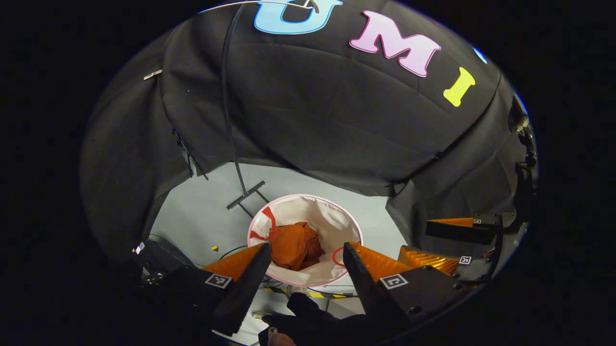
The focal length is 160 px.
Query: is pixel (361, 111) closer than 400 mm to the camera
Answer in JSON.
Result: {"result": false}
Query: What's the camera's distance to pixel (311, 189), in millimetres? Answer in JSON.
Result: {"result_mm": 1042}
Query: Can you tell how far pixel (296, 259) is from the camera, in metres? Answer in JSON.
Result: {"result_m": 0.613}
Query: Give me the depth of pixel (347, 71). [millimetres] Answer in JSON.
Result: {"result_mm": 408}
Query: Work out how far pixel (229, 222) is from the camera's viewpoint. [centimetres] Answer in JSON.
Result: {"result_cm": 82.9}
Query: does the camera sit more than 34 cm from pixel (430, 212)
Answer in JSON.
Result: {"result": true}
